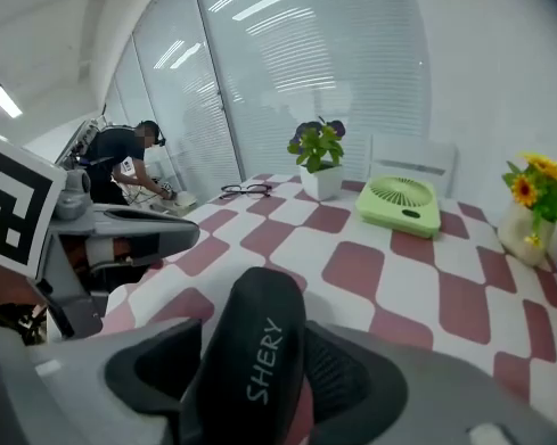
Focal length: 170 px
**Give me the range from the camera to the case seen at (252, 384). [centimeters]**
approx. 7.0 cm

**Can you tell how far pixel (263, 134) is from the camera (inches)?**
approx. 37.9 in

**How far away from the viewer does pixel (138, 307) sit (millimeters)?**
approx. 164 mm

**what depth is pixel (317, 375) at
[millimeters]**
approx. 79 mm

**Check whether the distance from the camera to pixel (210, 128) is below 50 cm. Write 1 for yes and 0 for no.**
0

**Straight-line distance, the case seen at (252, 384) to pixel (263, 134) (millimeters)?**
approx. 1080 mm

